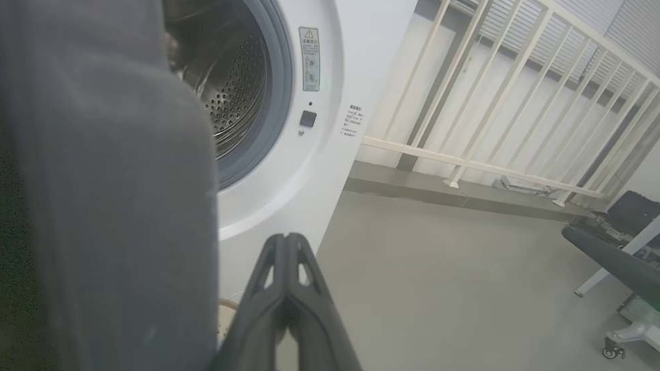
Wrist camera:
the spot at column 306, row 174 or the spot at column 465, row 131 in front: spot at column 306, row 174
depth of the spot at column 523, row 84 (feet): 5.2
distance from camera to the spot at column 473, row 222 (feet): 5.2
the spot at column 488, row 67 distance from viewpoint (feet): 4.9
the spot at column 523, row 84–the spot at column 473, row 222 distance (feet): 2.2
